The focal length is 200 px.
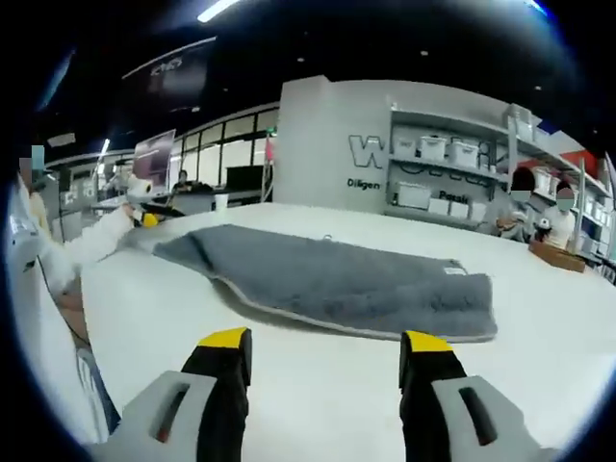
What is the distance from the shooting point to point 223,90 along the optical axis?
2696 mm

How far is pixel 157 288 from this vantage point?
0.804 ft

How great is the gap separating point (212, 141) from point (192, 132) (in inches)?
40.00

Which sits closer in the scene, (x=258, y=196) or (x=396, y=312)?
(x=396, y=312)

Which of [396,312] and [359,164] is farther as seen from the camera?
[359,164]

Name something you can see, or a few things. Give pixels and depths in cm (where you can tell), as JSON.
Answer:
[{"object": "grey lettered wall", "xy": [385, 154]}, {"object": "small white label", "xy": [453, 270]}, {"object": "towel", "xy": [337, 279], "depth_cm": 32.2}]

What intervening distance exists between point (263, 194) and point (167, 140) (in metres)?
2.495

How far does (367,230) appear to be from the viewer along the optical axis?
725mm

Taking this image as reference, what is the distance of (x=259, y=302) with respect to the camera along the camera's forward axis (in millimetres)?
233

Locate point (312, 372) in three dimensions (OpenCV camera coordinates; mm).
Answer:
(-6, 116, 153)

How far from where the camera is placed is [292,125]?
2.768 m

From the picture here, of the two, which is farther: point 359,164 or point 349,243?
point 359,164

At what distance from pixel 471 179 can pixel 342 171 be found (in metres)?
1.856

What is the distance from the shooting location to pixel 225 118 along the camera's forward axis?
153.86 inches

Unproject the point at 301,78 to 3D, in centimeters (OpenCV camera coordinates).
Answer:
(-28.3, -260.3, 249.0)

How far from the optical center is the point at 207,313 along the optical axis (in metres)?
0.218

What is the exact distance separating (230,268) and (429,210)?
2.263 meters

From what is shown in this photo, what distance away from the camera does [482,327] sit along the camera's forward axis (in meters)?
0.186
